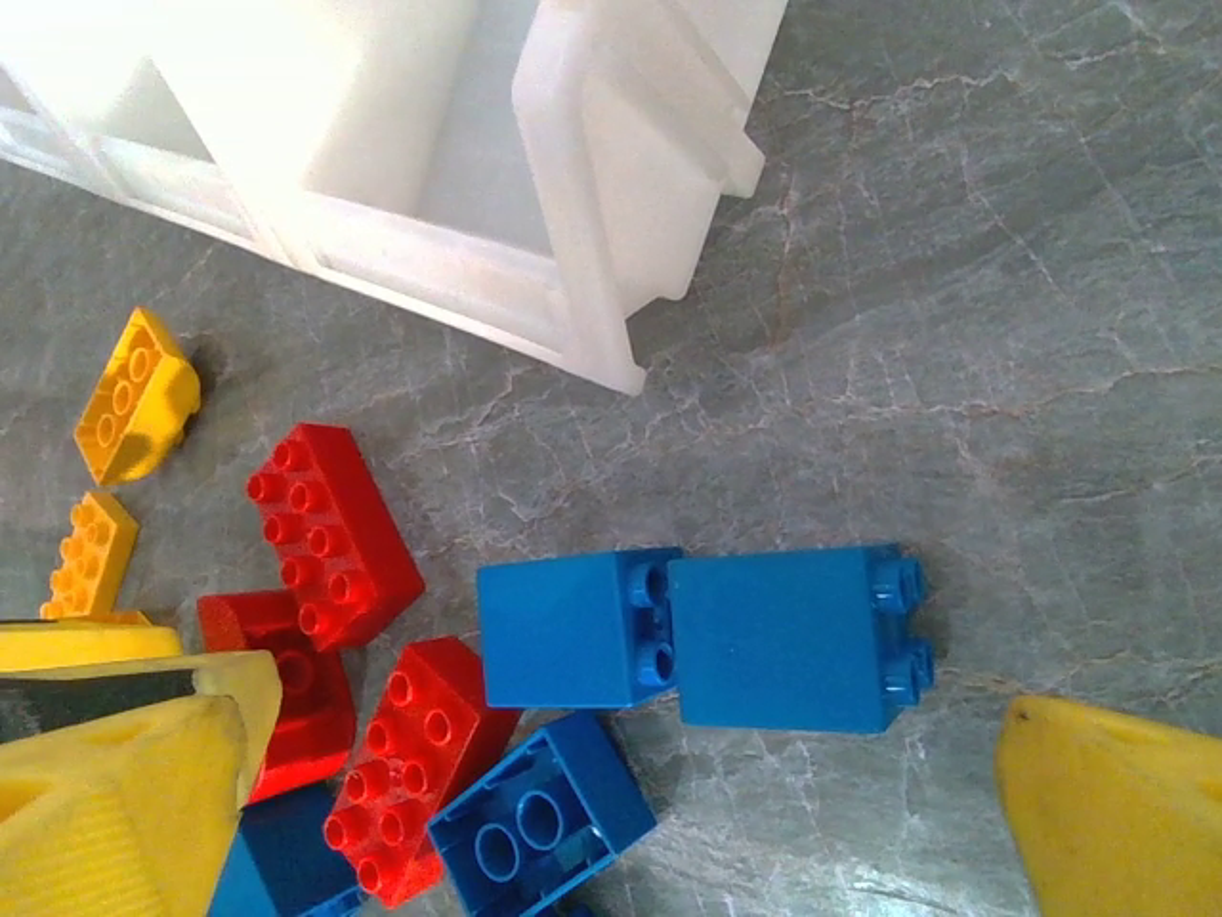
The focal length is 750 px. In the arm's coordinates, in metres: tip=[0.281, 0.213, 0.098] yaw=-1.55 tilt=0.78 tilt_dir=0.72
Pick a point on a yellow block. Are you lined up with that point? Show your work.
Yellow block: pixel (146, 396)
Spot straight below the gripper: (770, 672)
Error right in the picture: about -0.238 m
Error up in the picture: about 0.077 m
Picture right, in the arm's axes = (cos(yaw), sin(yaw)) = (cos(-1.55), sin(-1.55)) = (0.021, -1.000)
Picture up, in the arm's axes = (-sin(yaw), cos(yaw)) = (1.000, 0.021)
Move = error right * picture right + error up * picture up = -0.238 * (0.021, -1.000) + 0.077 * (1.000, 0.021) = (0.072, 0.240) m
Target = tip + move = (0.281, 0.213) + (0.072, 0.240) = (0.353, 0.453) m
Distance to move = sqrt(0.072^2 + 0.240^2) = 0.251 m
Lined up (within 0.02 m)? 0.251 >= 0.02, so no
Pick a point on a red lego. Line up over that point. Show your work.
Red lego: pixel (350, 572)
Spot straight below the gripper: (770, 672)
Error right in the picture: about -0.131 m
Error up in the picture: about 0.016 m
Picture right, in the arm's axes = (cos(yaw), sin(yaw)) = (cos(-1.55), sin(-1.55)) = (0.021, -1.000)
Picture up, in the arm's axes = (-sin(yaw), cos(yaw)) = (1.000, 0.021)
Move = error right * picture right + error up * picture up = -0.131 * (0.021, -1.000) + 0.016 * (1.000, 0.021) = (0.013, 0.131) m
Target = tip + move = (0.281, 0.213) + (0.013, 0.131) = (0.294, 0.344) m
Distance to move = sqrt(0.013^2 + 0.131^2) = 0.132 m
Lined up already (within 0.02 m)? 0.132 >= 0.02, so no
